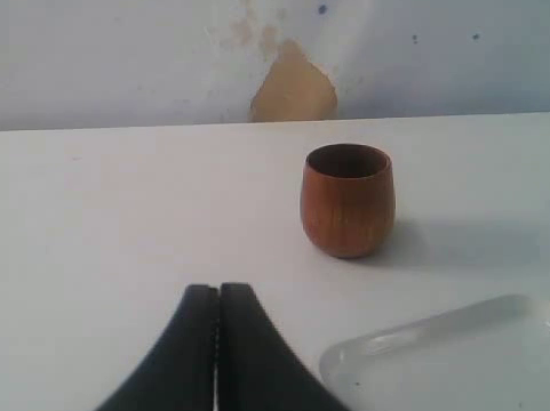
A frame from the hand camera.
1. Need the closer of the tray and the brown wooden cup to the camera.
The tray
2. How far should the jaws open to grab the brown wooden cup in centimeters?
7.0 centimetres
3. Quick check: how far is the brown wooden cup at column 349, row 199 from the tray at column 468, row 385 in centimeters?
14.0 centimetres
